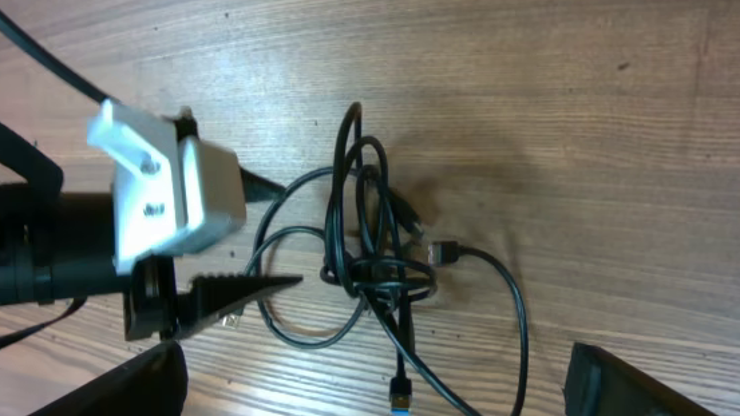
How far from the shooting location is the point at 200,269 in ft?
1.437

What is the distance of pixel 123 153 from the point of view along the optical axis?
0.187m

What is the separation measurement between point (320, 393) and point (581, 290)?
24.7 centimetres

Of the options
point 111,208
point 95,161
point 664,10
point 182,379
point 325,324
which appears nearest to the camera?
point 182,379

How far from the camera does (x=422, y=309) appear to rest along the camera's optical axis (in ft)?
1.172

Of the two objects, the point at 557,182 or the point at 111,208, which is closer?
the point at 111,208

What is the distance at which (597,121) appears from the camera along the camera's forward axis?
0.974 feet

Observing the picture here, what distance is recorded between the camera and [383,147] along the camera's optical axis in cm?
34.6

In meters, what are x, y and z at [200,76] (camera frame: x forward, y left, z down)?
(0.415, 0.161, -0.125)

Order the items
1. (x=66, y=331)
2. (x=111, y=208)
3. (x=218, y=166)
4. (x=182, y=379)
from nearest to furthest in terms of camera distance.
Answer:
1. (x=182, y=379)
2. (x=218, y=166)
3. (x=111, y=208)
4. (x=66, y=331)

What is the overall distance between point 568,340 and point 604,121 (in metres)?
0.162

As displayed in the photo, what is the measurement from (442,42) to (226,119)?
21.0 cm

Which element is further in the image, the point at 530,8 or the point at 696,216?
the point at 530,8

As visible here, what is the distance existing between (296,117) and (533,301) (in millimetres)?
248

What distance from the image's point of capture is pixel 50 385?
1.796 ft

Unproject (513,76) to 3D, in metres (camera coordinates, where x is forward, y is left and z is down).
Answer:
(0.314, -0.105, -0.096)

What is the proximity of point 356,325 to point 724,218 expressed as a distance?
0.284 m

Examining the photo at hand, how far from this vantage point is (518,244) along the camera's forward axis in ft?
1.066

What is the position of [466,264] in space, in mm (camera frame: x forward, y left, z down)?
(341, -76, 44)

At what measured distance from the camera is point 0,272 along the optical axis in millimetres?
197

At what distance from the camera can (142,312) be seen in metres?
0.212

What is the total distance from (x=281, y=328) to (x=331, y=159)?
16.6cm

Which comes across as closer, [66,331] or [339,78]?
[339,78]
